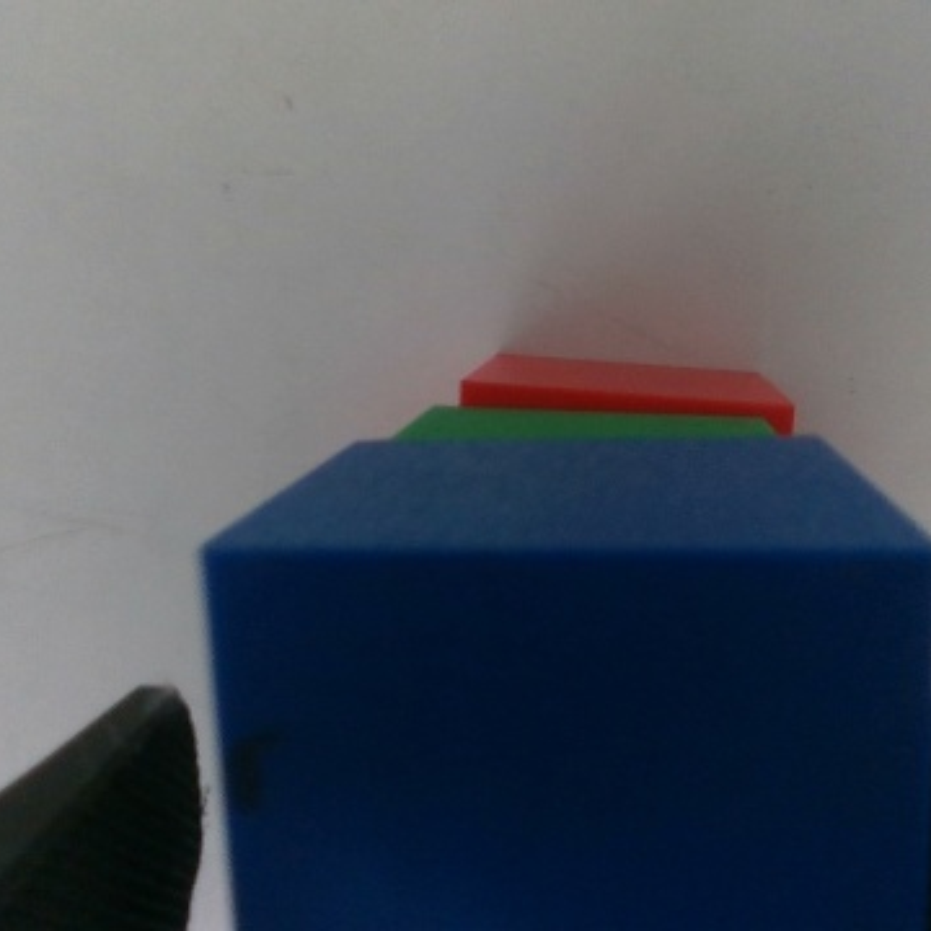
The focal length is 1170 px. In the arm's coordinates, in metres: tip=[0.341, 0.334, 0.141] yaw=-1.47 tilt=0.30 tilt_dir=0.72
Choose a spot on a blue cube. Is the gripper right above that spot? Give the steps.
Blue cube: pixel (575, 678)
Spot straight below the gripper: (545, 775)
Gap right in the picture ≈ 0.004 m
Gap up in the picture ≈ 0.015 m
Picture right, in the arm's axes = (cos(yaw), sin(yaw)) = (cos(-1.47), sin(-1.47)) = (0.101, -0.995)
Picture up, in the arm's axes = (-sin(yaw), cos(yaw)) = (0.995, 0.101)
Move = gap right * picture right + gap up * picture up = 0.004 * (0.101, -0.995) + 0.015 * (0.995, 0.101) = (0.015, -0.002) m
Goal = tip + move = (0.341, 0.334) + (0.015, -0.002) = (0.356, 0.332) m
Distance to move = sqrt(0.015^2 + (-0.002)^2) = 0.015 m
Lined up (within 0.02 m)? 0.015 < 0.02, so yes
